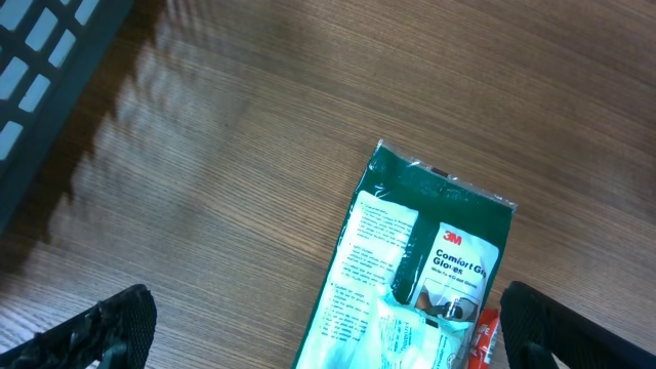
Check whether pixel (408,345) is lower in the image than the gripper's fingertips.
yes

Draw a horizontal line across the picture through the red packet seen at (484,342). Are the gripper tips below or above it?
above

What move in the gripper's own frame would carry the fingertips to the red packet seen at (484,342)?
right: 11.5cm; down: 13.9cm; forward: 9.7cm

